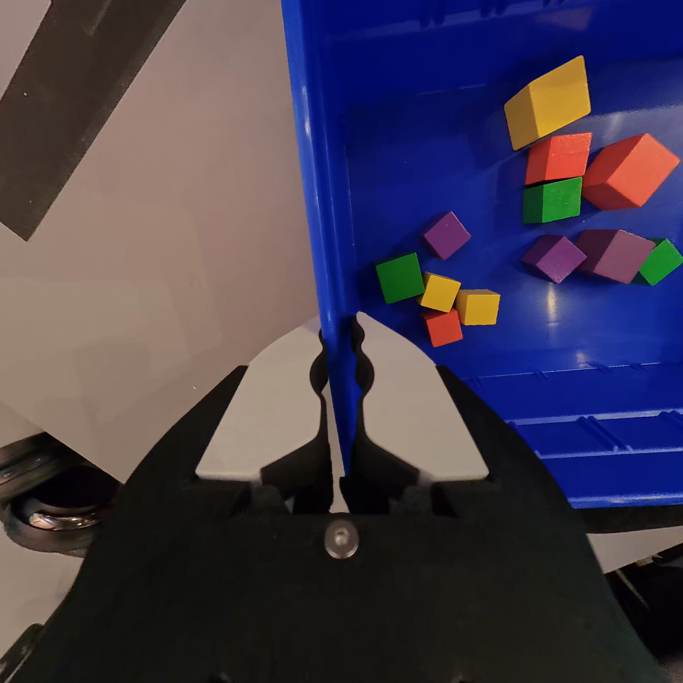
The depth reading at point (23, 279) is 0.208 m.
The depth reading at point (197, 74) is 0.162 m.
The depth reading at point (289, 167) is 0.178 m.
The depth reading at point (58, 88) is 0.166 m.
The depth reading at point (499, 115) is 0.161 m.
